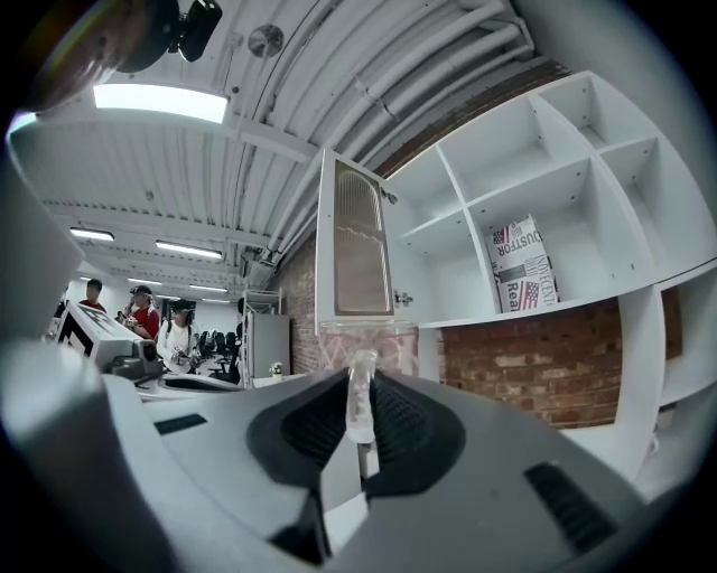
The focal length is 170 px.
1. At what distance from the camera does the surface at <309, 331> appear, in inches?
75.9 inches.
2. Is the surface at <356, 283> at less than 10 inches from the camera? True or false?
False.
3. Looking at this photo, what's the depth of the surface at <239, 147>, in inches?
47.6 inches.
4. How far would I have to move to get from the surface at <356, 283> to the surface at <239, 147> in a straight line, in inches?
78.6 inches.
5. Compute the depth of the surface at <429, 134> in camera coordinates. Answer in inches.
35.2 inches.
